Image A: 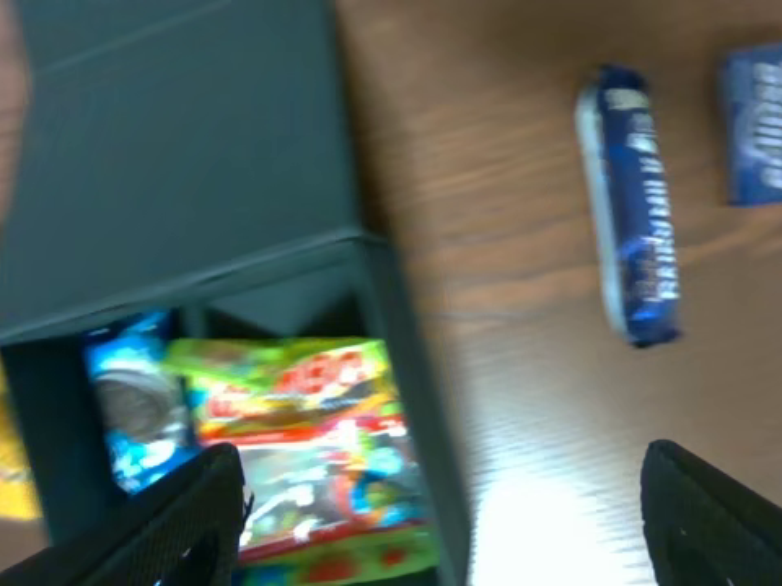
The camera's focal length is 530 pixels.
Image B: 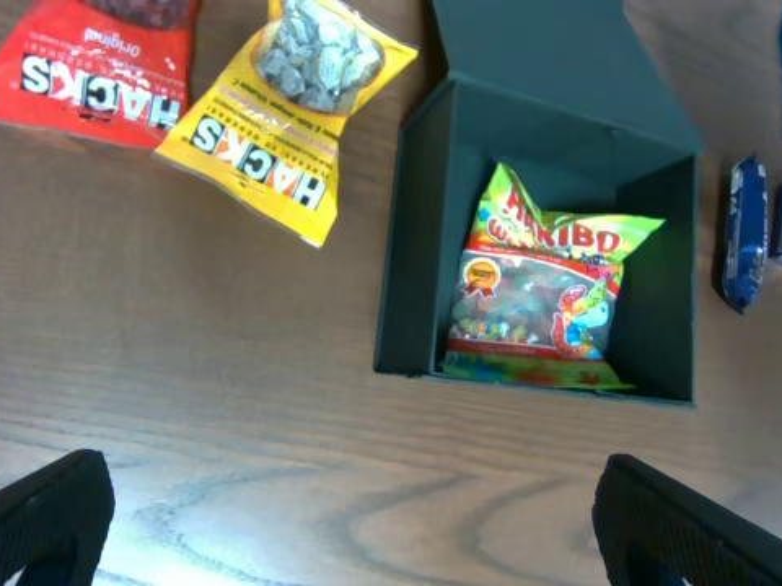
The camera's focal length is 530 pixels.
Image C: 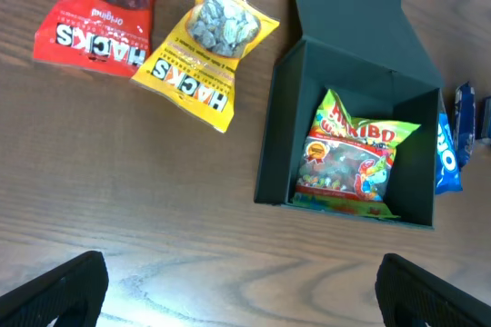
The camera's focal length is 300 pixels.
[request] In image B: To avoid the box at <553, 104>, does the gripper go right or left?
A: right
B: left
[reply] B
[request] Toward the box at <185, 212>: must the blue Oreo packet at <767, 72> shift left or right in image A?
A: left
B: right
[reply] A
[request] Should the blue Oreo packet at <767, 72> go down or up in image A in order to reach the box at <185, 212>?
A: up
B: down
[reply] B
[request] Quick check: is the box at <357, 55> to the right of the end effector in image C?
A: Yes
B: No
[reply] A
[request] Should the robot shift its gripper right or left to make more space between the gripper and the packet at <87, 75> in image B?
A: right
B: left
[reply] A
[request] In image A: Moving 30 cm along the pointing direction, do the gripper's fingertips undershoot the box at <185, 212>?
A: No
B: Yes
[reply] A
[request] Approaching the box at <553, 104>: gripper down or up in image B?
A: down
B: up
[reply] B
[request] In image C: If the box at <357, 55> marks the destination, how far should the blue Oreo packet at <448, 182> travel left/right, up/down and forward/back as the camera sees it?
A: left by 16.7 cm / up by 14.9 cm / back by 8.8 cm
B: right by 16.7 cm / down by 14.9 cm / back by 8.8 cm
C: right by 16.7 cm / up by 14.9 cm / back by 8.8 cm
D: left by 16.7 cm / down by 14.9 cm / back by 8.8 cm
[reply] A
